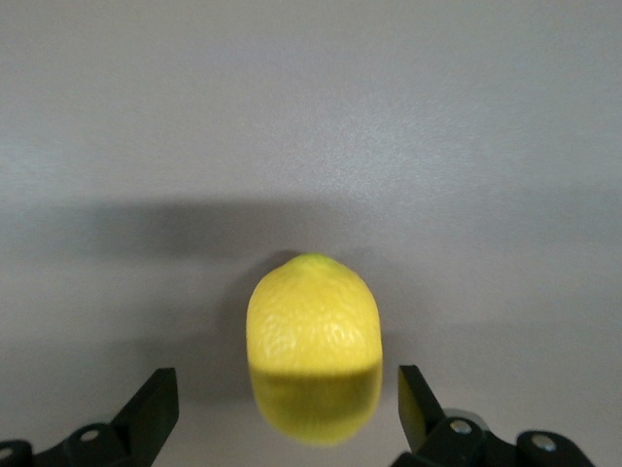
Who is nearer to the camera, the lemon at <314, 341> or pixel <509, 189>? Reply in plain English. Between the lemon at <314, 341> and pixel <509, 189>, the one that comes first in depth is the lemon at <314, 341>.
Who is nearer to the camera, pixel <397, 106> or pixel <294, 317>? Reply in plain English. Between pixel <397, 106> and pixel <294, 317>, the one that comes first in depth is pixel <294, 317>.
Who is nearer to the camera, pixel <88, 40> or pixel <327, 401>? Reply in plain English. Between pixel <88, 40> and pixel <327, 401>, the one that comes first in depth is pixel <327, 401>.
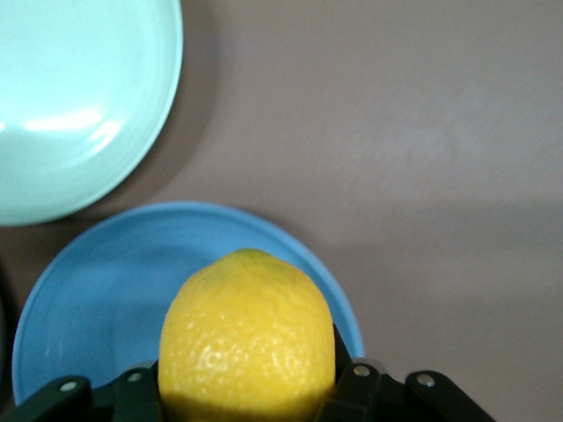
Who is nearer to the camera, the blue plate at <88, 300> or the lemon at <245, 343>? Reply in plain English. Between the blue plate at <88, 300> and the lemon at <245, 343>, the one that comes first in depth is the lemon.
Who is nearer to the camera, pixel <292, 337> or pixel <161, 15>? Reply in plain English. Between pixel <292, 337> and pixel <161, 15>, the one that comes first in depth is pixel <292, 337>.
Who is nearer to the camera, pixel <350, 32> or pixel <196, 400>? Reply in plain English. Between pixel <350, 32> and pixel <196, 400>, the one that comes first in depth is pixel <196, 400>.
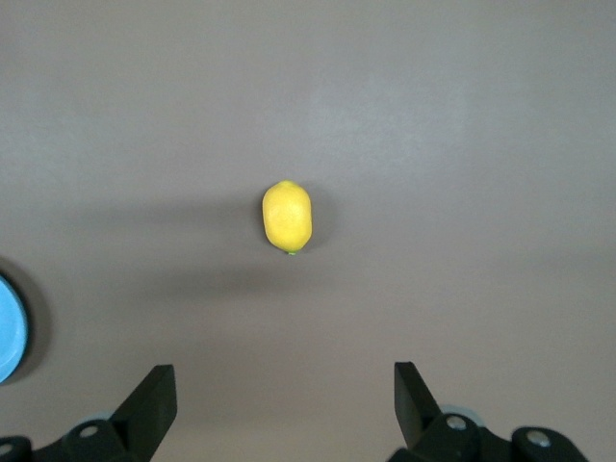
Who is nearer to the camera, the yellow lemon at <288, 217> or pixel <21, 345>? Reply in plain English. Between the yellow lemon at <288, 217> and pixel <21, 345>, the one that comes first in depth is the yellow lemon at <288, 217>.
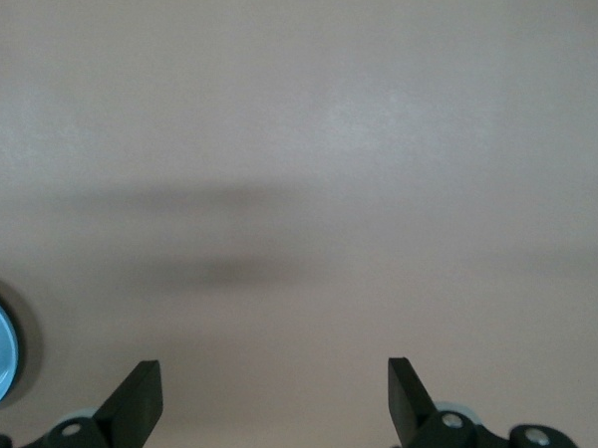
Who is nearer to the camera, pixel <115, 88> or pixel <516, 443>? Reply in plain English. Between pixel <115, 88> and pixel <516, 443>, the one that comes first in depth is pixel <516, 443>.
